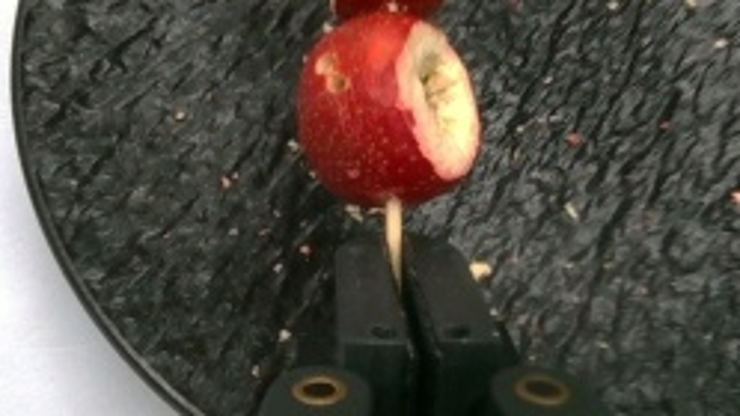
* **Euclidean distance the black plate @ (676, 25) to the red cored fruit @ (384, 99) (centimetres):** 12
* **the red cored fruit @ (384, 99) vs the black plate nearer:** red cored fruit
